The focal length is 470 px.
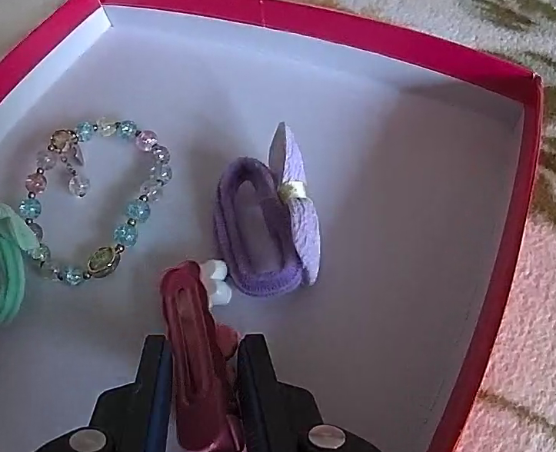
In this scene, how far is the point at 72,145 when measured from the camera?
0.570ft

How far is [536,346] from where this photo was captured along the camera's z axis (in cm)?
12.4

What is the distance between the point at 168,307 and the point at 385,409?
0.067 metres

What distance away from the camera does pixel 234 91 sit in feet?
0.610

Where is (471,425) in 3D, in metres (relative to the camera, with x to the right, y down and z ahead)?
(0.055, 0.054, 0.114)

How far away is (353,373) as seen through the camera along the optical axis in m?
0.123

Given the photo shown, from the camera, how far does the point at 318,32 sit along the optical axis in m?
0.180

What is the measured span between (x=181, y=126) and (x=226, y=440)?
0.393 ft

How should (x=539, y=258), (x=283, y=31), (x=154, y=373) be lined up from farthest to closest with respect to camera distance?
1. (x=283, y=31)
2. (x=539, y=258)
3. (x=154, y=373)

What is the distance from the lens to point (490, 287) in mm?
120

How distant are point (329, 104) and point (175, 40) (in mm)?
84

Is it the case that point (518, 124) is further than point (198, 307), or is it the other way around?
point (518, 124)

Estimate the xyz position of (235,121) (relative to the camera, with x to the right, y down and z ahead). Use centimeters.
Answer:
(-1.6, -4.0, 17.8)

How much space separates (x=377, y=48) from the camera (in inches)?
6.80

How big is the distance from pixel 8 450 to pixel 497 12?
0.905 feet

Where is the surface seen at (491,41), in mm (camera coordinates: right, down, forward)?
(103, -84, 194)

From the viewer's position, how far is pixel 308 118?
0.174 meters

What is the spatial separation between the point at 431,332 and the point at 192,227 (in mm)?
82

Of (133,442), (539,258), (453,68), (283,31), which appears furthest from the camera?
(283,31)

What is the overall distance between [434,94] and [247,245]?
0.094 metres

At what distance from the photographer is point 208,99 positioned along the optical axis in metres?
0.185

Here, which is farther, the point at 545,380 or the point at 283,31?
the point at 283,31

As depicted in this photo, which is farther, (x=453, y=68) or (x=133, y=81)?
(x=133, y=81)
